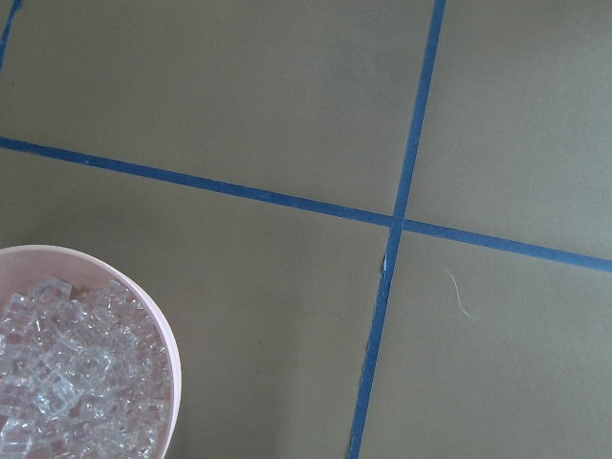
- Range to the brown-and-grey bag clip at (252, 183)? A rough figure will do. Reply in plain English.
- I don't see the brown-and-grey bag clip anywhere in the frame.
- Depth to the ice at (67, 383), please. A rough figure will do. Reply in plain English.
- I'd estimate 33 centimetres.
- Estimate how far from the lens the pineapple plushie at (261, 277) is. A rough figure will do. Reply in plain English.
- I can't see the pineapple plushie here.
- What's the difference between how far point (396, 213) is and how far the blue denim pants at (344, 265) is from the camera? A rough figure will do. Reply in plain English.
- The camera can't see the blue denim pants from here.
